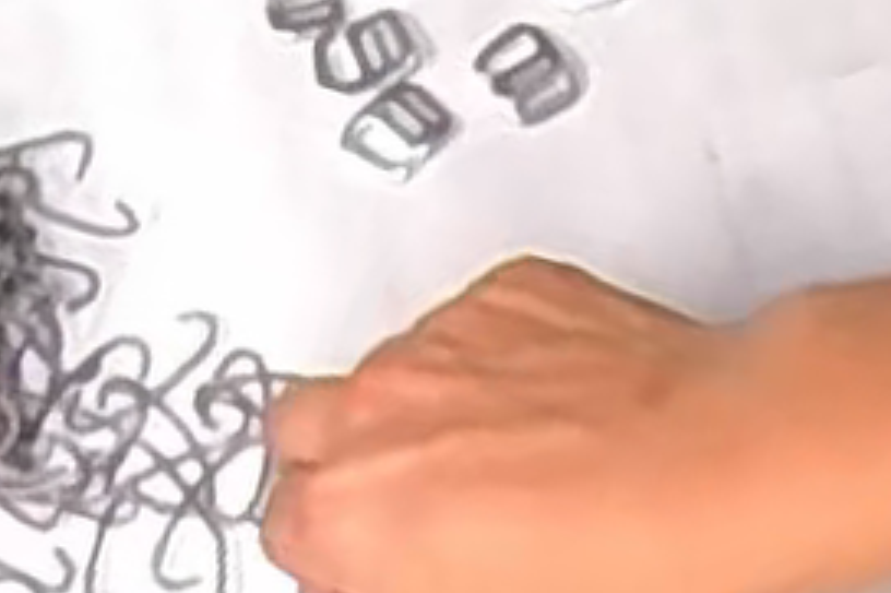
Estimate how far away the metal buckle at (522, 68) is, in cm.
49.4
